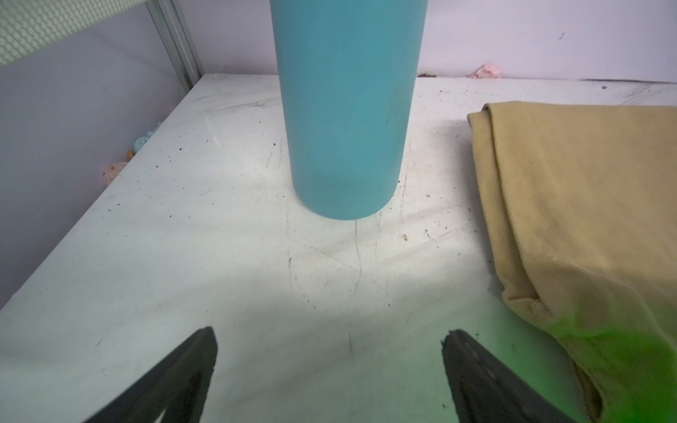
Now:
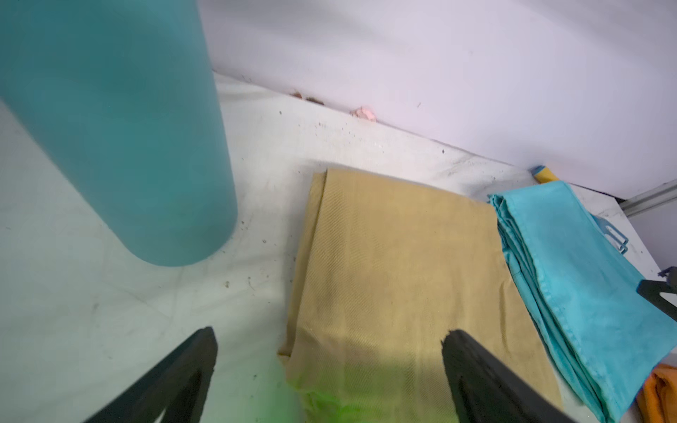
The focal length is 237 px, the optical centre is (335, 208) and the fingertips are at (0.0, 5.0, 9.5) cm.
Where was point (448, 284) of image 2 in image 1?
out of view
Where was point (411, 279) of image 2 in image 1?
[660, 207]
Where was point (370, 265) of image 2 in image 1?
[591, 193]
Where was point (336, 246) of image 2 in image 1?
[534, 174]
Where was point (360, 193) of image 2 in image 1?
[538, 119]
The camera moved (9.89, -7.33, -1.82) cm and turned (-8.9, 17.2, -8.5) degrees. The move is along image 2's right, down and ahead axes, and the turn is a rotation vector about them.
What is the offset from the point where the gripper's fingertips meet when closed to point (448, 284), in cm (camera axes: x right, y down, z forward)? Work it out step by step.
In image 1: out of view, so can't triangulate
Depth by eye ≈ 25.7 cm
Right of the camera ≈ 12.3 cm
Down from the camera ≈ 7.7 cm
Offset = (right, down, depth) − fingertips = (12.3, 7.7, 25.7) − (0.0, 5.0, 9.5) = (12.3, 2.7, 16.2) cm
Between the fingers? no
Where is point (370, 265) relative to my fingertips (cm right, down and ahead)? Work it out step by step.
In image 1: (591, 193)
Lens distortion: small
With the camera's turn undone = (591, 193) rotated by (8.9, -17.2, 8.5) degrees = (475, 189)
Disparity in x = 475 − 370 = 105 px
Pixels from centre = 475 − 335 = 140 px
Depth = (focal length × move right − pixels from centre × move ahead) / disparity = (237 × 9.89 − 140 × (-1.82)) / 105 = (2343.93 − (-254.8)) / 105 = 2598.73 / 105 = 24.7 cm
Right of the camera ≈ 3.7 cm
Down from the camera ≈ 5.5 cm
Offset = (right, down, depth) − fingertips = (3.7, 5.5, 24.7) − (0.0, 5.0, 9.5) = (3.7, 0.5, 15.2) cm
Between the fingers? no
